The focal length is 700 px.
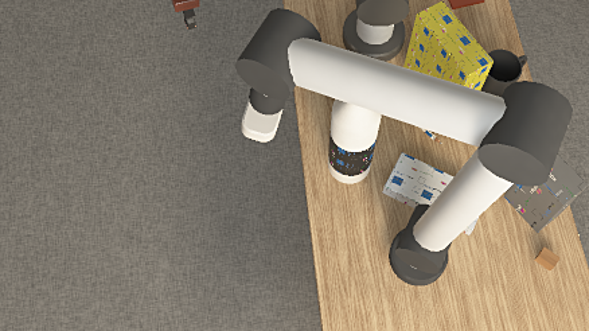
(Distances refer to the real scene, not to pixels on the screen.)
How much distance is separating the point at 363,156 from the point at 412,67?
288 mm

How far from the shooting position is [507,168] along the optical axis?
0.803 meters

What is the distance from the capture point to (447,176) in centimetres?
138.9

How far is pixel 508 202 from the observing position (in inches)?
55.20

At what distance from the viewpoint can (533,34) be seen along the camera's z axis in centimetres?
267.2

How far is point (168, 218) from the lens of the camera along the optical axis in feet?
7.856

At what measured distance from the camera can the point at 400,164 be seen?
140.1 cm

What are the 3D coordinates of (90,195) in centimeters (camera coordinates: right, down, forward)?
(-68.2, 9.8, 243.0)

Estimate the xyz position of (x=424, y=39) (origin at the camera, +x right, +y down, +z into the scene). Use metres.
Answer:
(0.258, -0.250, 1.367)

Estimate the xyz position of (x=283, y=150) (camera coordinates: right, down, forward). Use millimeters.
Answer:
(-39, -56, 2488)

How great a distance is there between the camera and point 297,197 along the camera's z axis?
2418 mm

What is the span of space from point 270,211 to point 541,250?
3.915 feet

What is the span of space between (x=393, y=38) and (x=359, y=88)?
0.694 m

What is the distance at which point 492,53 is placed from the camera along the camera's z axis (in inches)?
56.93

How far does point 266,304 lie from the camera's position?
2.277 metres

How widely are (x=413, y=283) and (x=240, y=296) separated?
106.1 centimetres
